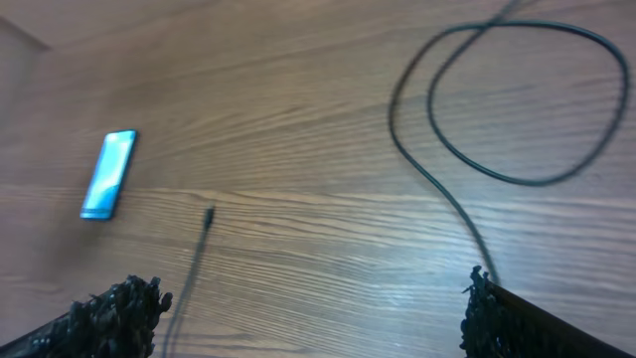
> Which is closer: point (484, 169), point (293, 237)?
point (484, 169)
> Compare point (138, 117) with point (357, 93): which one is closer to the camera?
point (357, 93)
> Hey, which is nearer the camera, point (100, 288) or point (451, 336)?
point (451, 336)
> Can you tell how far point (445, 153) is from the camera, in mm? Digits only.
332
